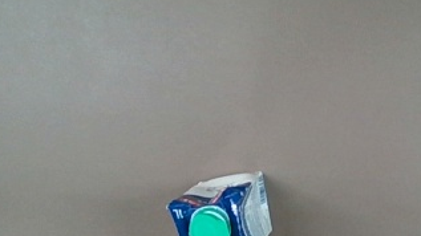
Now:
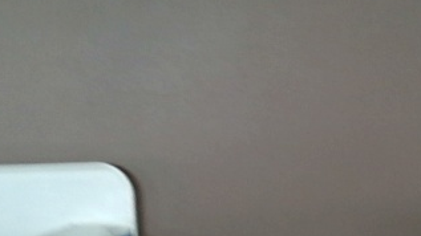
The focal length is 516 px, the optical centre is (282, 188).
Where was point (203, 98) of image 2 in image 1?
[15, 56]
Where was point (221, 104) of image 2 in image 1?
[29, 63]
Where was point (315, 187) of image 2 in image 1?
[101, 151]
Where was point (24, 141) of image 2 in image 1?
out of view
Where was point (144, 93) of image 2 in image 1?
out of view
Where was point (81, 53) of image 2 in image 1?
out of view
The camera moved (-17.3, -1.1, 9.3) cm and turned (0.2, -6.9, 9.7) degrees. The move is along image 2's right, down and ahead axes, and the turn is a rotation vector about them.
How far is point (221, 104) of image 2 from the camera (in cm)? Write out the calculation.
Same point in image 1: (29, 63)
Lens distortion: small
Corrected for the turn = (29, 63) rotated by (-0.2, 6.9, -9.7) degrees = (86, 108)
Shift in x = 86 − 221 = -135 px
Pixels from centre = 86 − 282 = -196 px
Depth = (focal length × move right − pixels from centre × move ahead) / shift = (516 × (-17.3) − (-196) × 9.3) / (-135) = (-8926.8 − (-1822.8)) / (-135) = -7104 / (-135) = 52.6 cm
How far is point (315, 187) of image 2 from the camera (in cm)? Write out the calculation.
Same point in image 1: (101, 151)
Lens distortion: small
Corrected for the turn = (101, 151) rotated by (-0.2, 6.9, -9.7) degrees = (165, 179)
Shift in x = 165 − 315 = -150 px
Pixels from centre = 165 − 282 = -117 px
Depth = (focal length × move right − pixels from centre × move ahead) / shift = (516 × (-17.3) − (-117) × 9.3) / (-150) = (-8926.8 − (-1088.1)) / (-150) = -7838.7 / (-150) = 52.3 cm
